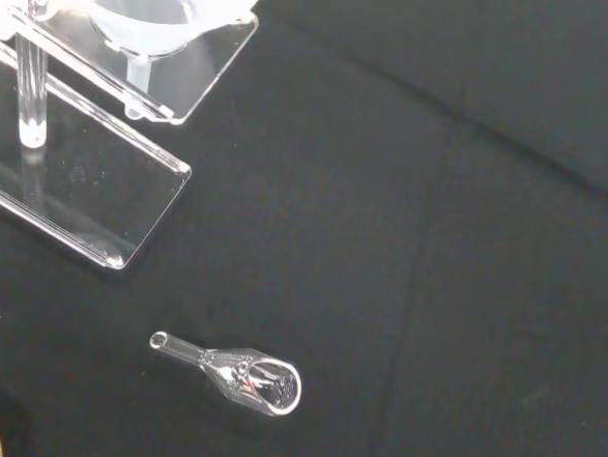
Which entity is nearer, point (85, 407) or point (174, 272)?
point (85, 407)

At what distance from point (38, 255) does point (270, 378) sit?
0.175 m

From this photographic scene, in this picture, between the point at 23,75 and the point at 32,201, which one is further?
the point at 32,201

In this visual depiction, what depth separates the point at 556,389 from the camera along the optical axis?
53.3cm

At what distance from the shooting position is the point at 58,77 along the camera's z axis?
0.468m

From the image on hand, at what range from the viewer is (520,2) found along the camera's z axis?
0.703 m

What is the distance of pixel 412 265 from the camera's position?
0.525 metres

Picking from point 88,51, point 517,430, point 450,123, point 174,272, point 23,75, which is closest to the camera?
point 88,51

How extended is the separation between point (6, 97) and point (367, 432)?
0.348 m

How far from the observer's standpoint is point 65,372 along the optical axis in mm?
399

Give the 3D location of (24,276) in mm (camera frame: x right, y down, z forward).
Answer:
(-179, 31, 411)

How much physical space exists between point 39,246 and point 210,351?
13.3cm

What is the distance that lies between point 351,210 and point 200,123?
0.460ft

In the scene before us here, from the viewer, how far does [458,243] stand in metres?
0.551

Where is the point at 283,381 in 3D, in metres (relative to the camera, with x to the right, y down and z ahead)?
(-0.014, 0.107, 0.441)

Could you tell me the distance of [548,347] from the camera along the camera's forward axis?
0.546 m

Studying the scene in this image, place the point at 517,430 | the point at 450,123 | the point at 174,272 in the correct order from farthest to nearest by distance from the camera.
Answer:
the point at 450,123
the point at 517,430
the point at 174,272

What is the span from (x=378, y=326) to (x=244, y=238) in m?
0.125

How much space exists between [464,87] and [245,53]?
8.75 inches

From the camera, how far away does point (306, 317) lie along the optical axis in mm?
472

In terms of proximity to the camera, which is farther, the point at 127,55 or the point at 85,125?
the point at 85,125

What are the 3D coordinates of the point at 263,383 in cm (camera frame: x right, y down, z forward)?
(-2.8, 10.8, 43.7)

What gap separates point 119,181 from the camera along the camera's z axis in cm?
45.6
